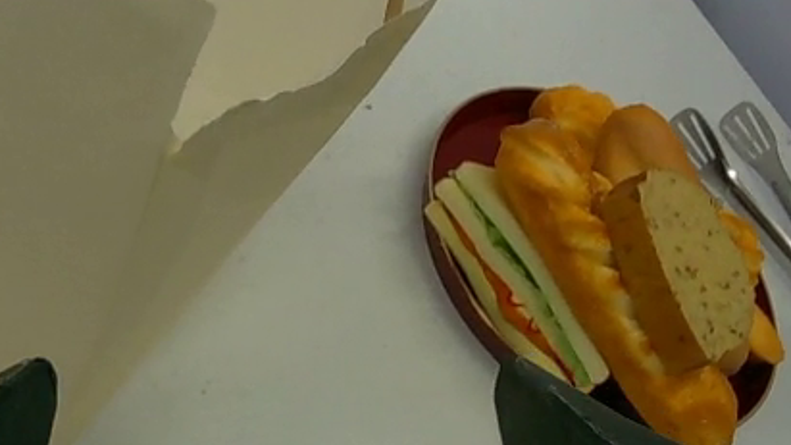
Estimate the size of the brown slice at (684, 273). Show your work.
Real span ≈ 11.0 cm
Endpoints: (646, 171), (718, 362)
Apparent span = √((718 − 646)² + (362 − 171)²) = 204 px
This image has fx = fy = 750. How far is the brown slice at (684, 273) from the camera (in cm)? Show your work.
Distance from the camera = focal length × real span / apparent span = 750 × 11.0 / 204 = 40.4 cm
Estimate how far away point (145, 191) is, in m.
0.196
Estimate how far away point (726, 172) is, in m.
0.691
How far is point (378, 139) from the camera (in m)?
0.561
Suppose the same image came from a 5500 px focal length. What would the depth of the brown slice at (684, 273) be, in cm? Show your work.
Distance from the camera = focal length × real span / apparent span = 5500 × 11.0 / 204 = 296.6 cm
